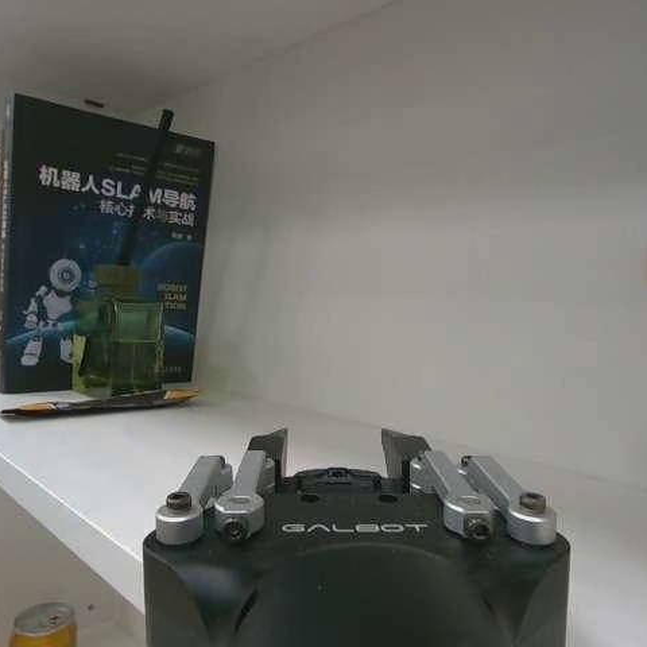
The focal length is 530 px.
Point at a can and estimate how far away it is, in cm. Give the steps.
Pixel: (45, 626)
Opposite edges: (14, 624), (76, 624)
Apparent span = 76 - 14 = 62 px
Physical span ~ 6.1 cm
Distance = focal length * physical span / apparent span = 530 * 6.1 / 62 = 52.1 cm
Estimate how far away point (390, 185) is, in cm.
39.7
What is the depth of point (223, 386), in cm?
54.1
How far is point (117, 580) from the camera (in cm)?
19.0
